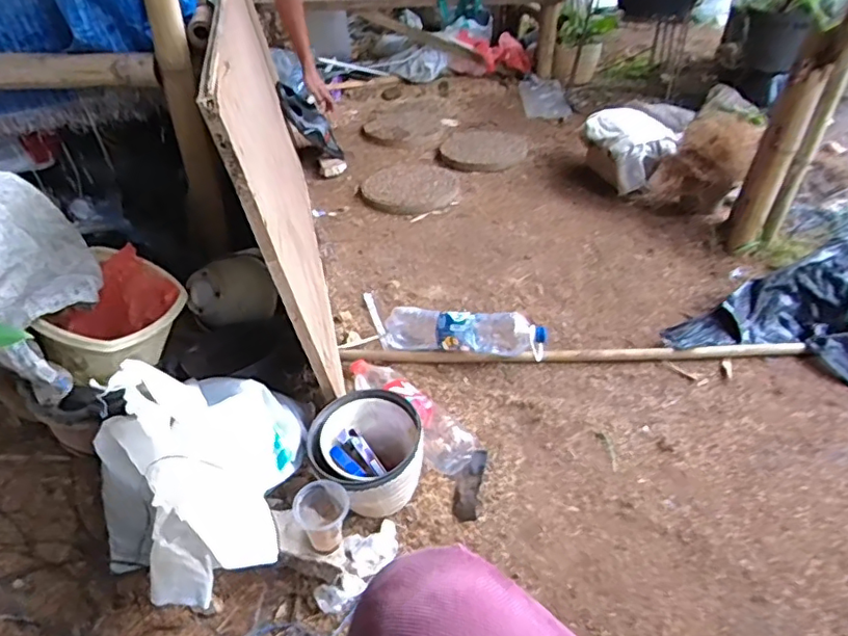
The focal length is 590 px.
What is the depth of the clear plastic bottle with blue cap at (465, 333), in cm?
120.4
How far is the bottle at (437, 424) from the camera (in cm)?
106.2
